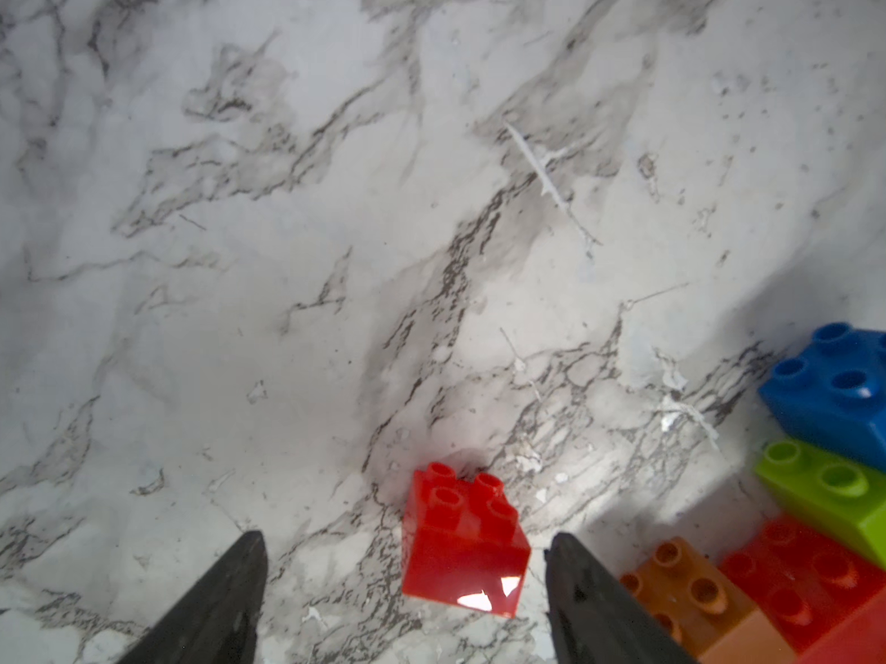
Q: Is the blue brick at 850,397 the wrong answer to 'which is more to the right in this image, the blue brick at 850,397 or the orange brick at 704,611?'
A: no
Q: If the orange brick at 704,611 and the blue brick at 850,397 traded places, would the orange brick at 704,611 end up to the right or left of the blue brick at 850,397?
A: right
Q: Reading the picture downward from its upper edge, which comes last, the orange brick at 704,611 or the blue brick at 850,397?
A: the orange brick
